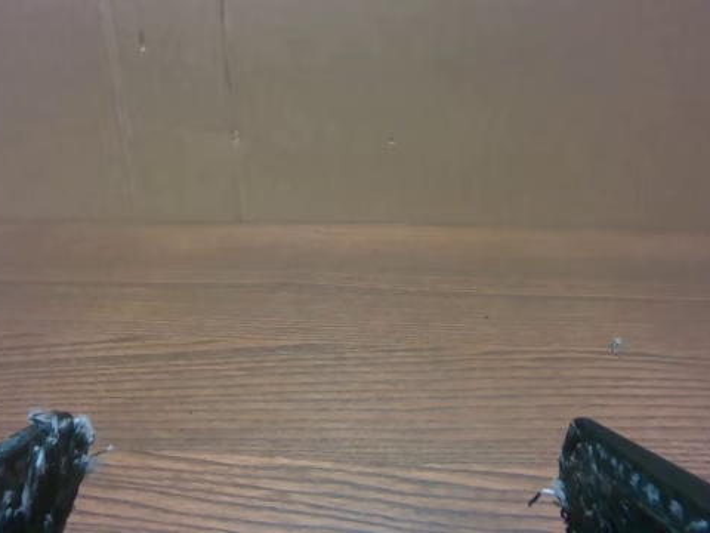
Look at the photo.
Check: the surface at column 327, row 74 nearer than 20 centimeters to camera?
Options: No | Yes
No
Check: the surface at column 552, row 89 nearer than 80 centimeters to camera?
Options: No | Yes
Yes
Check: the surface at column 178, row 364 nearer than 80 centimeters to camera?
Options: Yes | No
Yes
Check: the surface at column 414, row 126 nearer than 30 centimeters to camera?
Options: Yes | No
No
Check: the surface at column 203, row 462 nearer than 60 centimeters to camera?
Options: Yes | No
Yes
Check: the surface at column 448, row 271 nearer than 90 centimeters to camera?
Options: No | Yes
Yes
